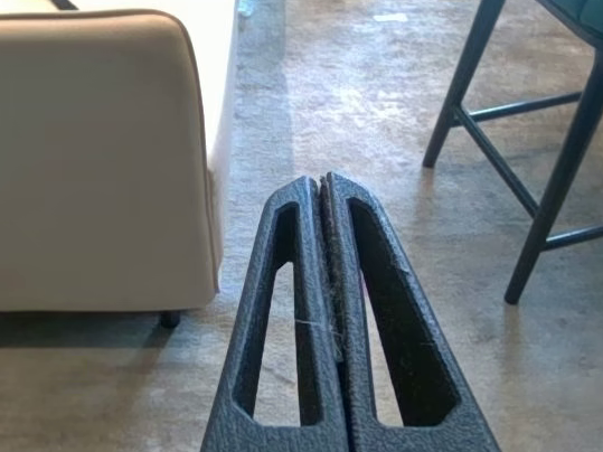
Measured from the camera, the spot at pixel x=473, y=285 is 1.3m away.
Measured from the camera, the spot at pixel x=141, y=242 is 1.0m away.
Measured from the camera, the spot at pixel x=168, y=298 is 1.1m away.
